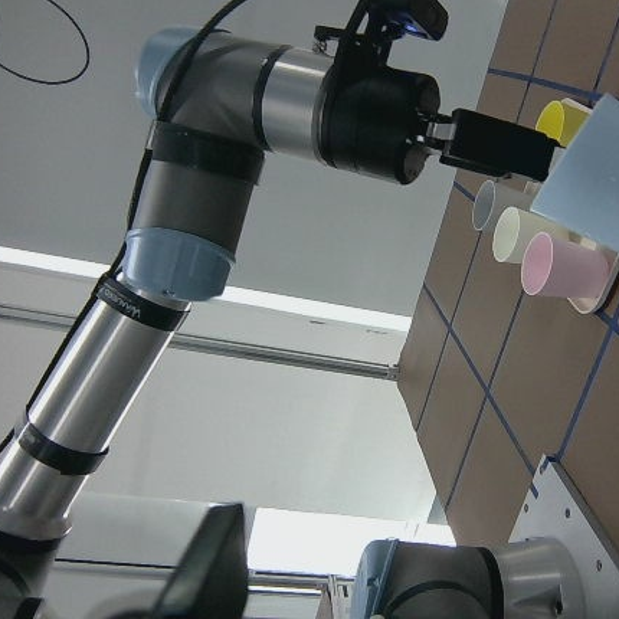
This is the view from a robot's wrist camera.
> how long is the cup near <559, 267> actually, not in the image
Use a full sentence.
Based on the photo, the length of the cup near <559, 267> is estimated at 100 mm.
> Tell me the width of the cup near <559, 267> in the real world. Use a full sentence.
The cup near <559, 267> has a width of 67 mm.
